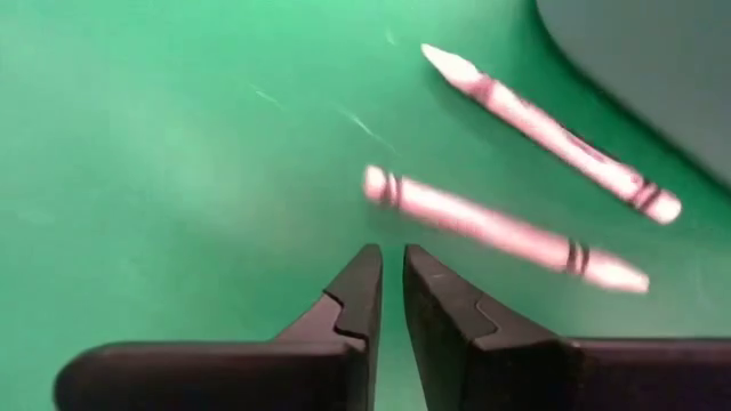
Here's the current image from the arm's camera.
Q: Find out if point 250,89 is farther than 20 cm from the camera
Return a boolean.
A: false
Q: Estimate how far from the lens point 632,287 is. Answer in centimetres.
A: 11.9 cm
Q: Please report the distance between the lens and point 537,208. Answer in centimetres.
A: 12.3 cm
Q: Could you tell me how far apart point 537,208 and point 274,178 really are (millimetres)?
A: 90 mm
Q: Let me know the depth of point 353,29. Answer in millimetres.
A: 134 mm
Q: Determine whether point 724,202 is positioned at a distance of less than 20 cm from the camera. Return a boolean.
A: true
